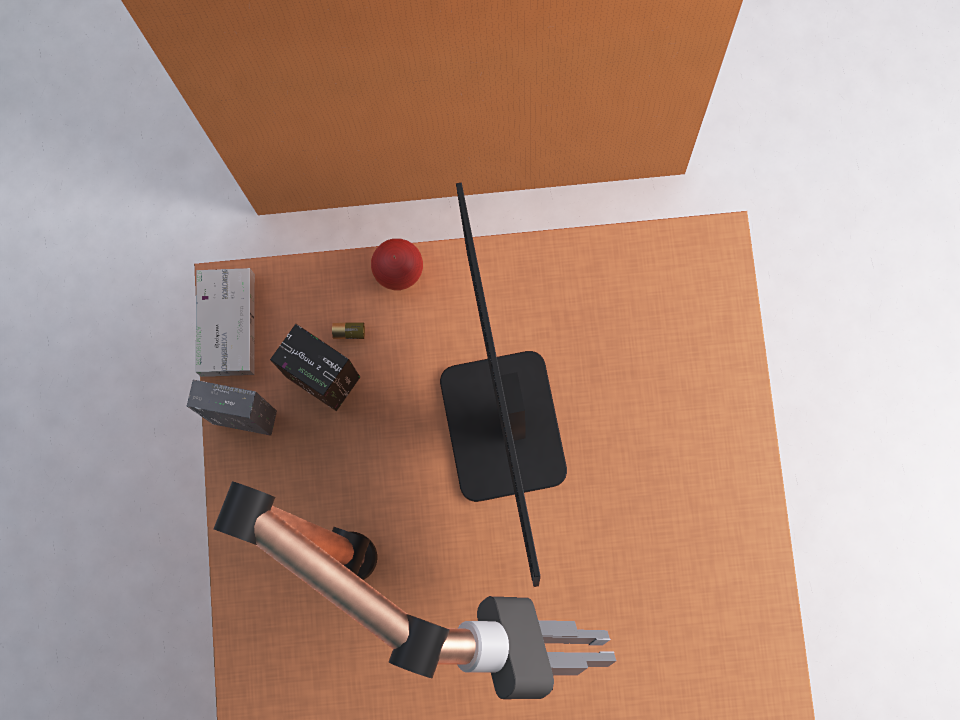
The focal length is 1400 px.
The monitor @ (483, 420) — depth?
Answer: 2.20 metres
Estimate the distance from the camera to the box @ (315, 367).
Answer: 2.08 metres
Tell me the distance from the camera to the surface at (392, 463).
Answer: 2.20 metres
Please compute the straight-line distance between the box @ (315, 367) and the monitor @ (483, 420).
Answer: 0.29 metres
For this image, is the battery @ (348, 330) less than 6 metres away from the camera? Reply YES or NO.
Answer: YES
From the camera, how far is the surface at (88, 160)?
Answer: 3.05 metres
Determine the distance from the battery @ (348, 330) to the surface at (88, 160).
Answer: 1.12 metres
